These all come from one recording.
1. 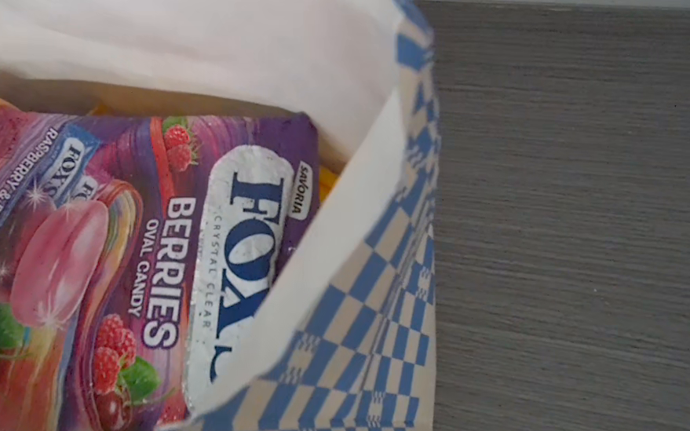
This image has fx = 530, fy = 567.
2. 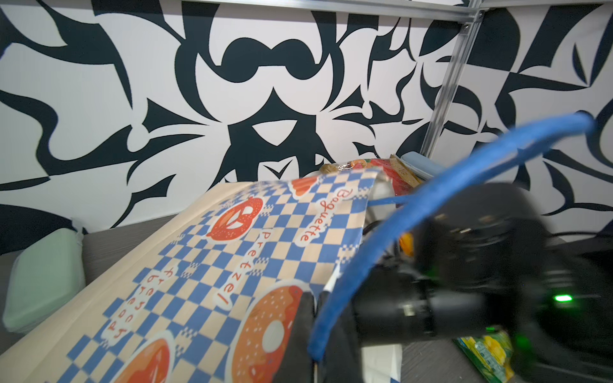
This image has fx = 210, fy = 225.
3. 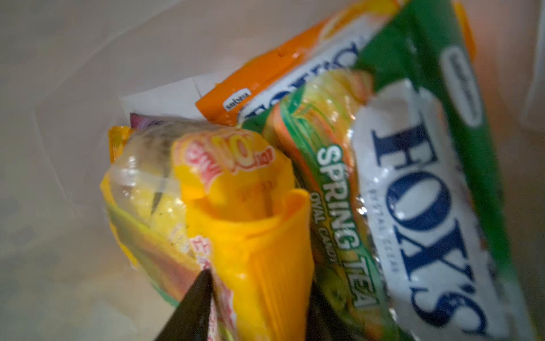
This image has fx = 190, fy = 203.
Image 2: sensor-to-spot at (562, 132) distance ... 6.1 cm
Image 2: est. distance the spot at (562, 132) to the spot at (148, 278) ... 24.3 cm
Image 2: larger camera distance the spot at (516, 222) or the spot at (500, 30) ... the spot at (500, 30)
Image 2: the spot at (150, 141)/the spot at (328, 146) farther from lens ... the spot at (328, 146)
